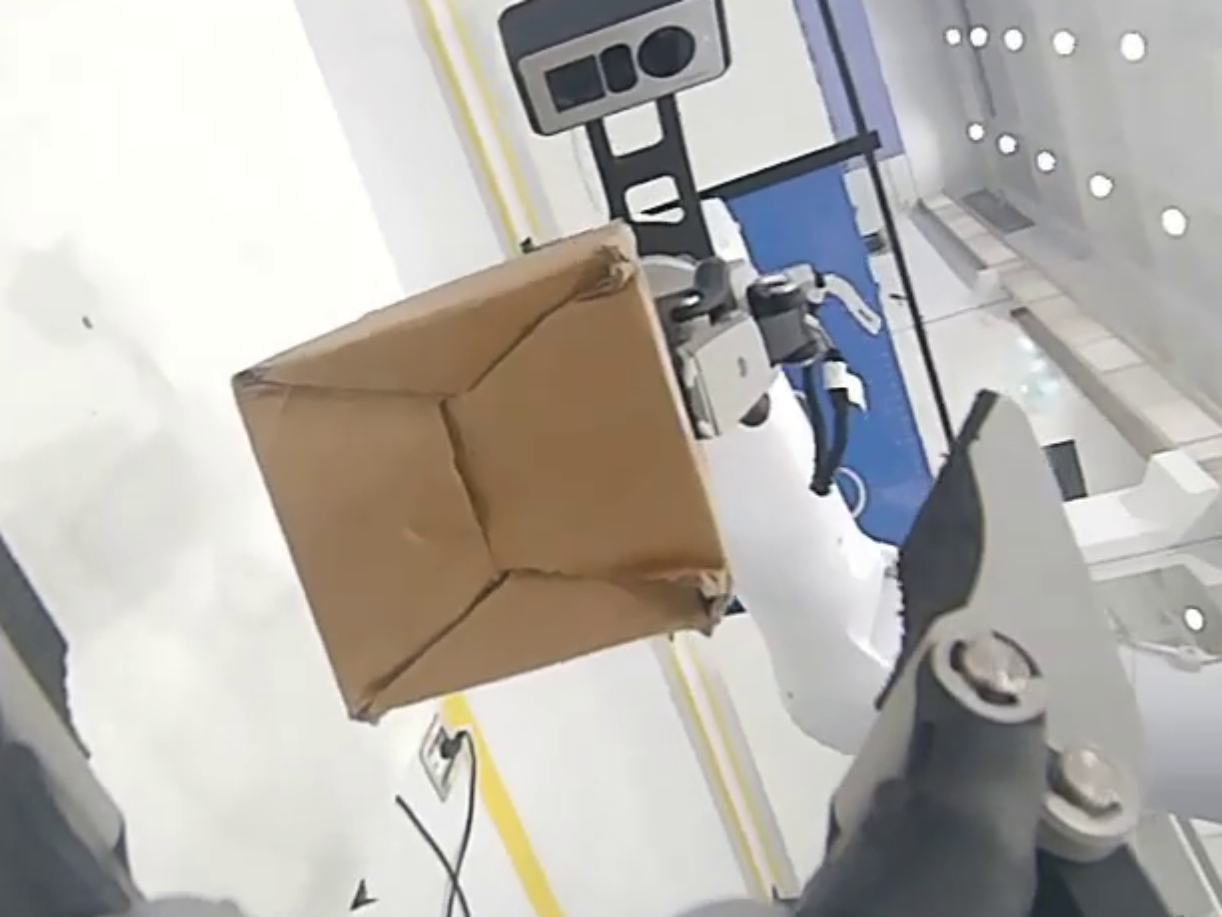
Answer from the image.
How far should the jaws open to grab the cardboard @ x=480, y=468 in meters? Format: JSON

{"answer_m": 0.086}

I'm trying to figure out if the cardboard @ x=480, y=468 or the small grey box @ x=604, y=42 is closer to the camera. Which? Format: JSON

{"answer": "cardboard"}

